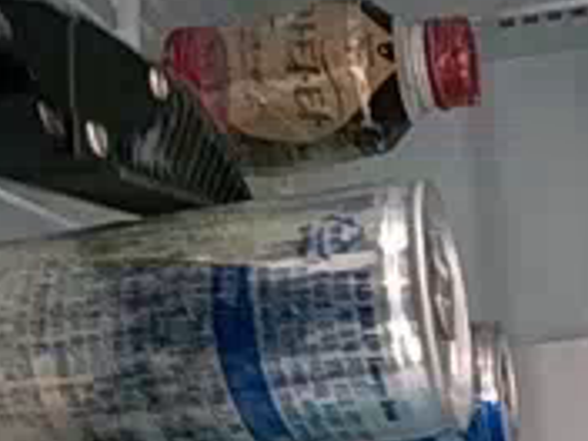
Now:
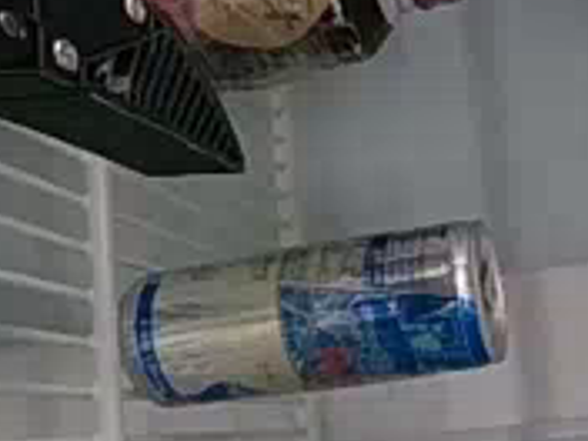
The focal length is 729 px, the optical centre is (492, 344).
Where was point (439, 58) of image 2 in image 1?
[440, 134]
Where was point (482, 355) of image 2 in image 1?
out of view
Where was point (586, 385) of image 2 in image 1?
out of view
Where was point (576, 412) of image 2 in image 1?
out of view
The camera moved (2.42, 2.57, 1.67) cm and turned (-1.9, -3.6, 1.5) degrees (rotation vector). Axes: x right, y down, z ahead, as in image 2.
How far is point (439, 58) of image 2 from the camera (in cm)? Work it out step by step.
In image 1: (440, 134)
Lens distortion: small
With the camera's turn undone = (440, 134) rotated by (1.9, 3.6, -1.5) degrees = (480, 109)
Parallax in y = 109 − 58 = 51 px
Pixels from centre = 109 − 344 = -235 px
Depth = (focal length × move down − pixels from centre × move ahead) / parallax = (729 × 2.57 − (-235) × 1.67) / 51 = (1873.53 − (-392.45)) / 51 = 2265.98 / 51 = 44.4 cm
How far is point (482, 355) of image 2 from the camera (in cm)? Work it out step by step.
In image 1: out of view, so can't triangulate
Depth by eye ≈ 24.5 cm
